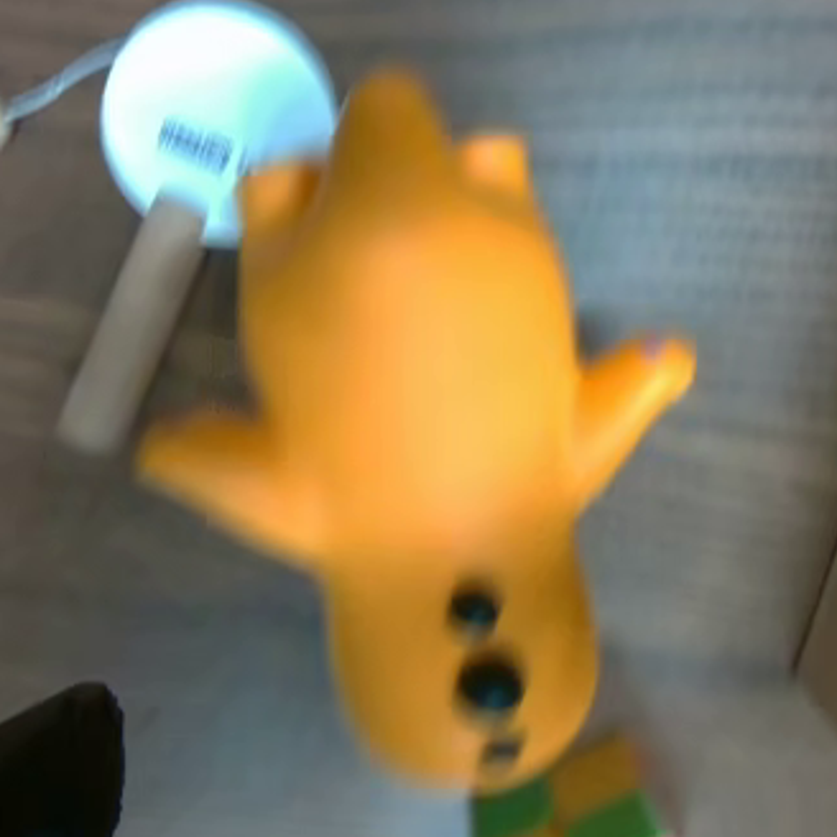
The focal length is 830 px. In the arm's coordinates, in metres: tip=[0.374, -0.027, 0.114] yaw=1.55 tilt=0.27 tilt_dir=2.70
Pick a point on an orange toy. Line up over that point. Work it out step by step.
Orange toy: pixel (427, 452)
Spot straight below the gripper: (493, 544)
Gap right in the picture ≈ -0.011 m
Gap up in the picture ≈ 0.018 m
Picture right, in the arm's axes = (cos(yaw), sin(yaw)) = (cos(1.55), sin(1.55)) = (0.021, 1.000)
Picture up, in the arm's axes = (-sin(yaw), cos(yaw)) = (-1.000, 0.021)
Move = gap right * picture right + gap up * picture up = -0.011 * (0.021, 1.000) + 0.018 * (-1.000, 0.021) = (-0.018, -0.011) m
Goal = tip + move = (0.374, -0.027) + (-0.018, -0.011) = (0.356, -0.038) m
Length of the move = sqrt((-0.018)^2 + (-0.011)^2) = 0.021 m
Lined up already (within 0.02 m)? 0.021 >= 0.02, so no
